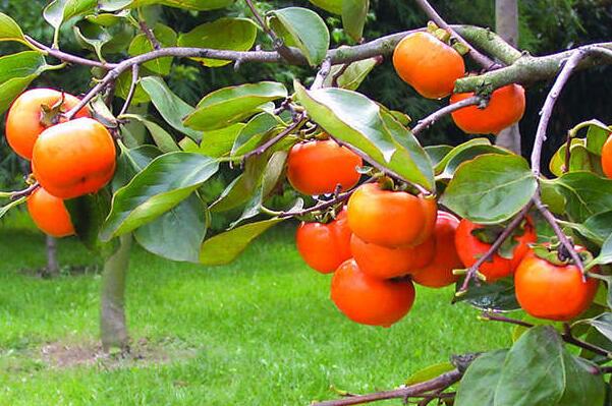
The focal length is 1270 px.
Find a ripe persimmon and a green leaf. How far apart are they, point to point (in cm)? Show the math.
Ripe persimmon: at (390, 216), depth ≈ 111.5 cm
Green leaf: at (369, 131), depth ≈ 104.4 cm
Gap across the image ≈ 7.4 cm
Depth gap = 111.5 - 104.4 = 7.1 cm
Total distance = sqrt(gap across the image^2 + depth gap^2) = sqrt(7.4^2 + 7.1^2) = 10.3 cm
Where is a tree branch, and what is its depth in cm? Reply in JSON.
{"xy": [443, 113], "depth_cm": 118.5}
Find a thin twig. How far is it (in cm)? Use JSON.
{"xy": [494, 247], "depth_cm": 111.6}
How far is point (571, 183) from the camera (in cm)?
119.7
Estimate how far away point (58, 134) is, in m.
1.157
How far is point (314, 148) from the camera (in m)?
1.264
